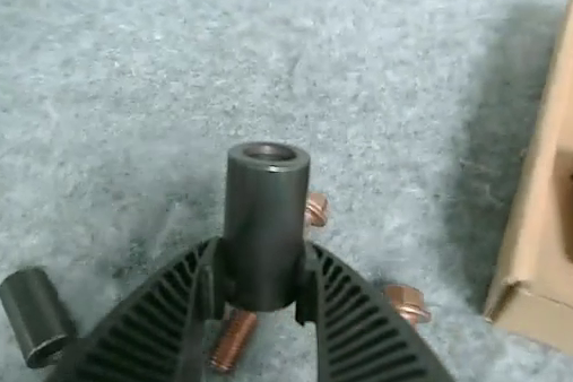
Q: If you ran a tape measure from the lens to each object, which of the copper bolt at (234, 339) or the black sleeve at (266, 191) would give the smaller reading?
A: The black sleeve.
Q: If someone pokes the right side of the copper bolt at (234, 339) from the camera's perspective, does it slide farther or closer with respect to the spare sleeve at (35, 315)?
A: Closer.
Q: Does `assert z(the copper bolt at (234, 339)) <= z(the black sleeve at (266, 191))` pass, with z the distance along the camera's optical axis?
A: No.
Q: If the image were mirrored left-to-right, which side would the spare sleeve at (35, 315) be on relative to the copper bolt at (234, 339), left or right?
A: Right.
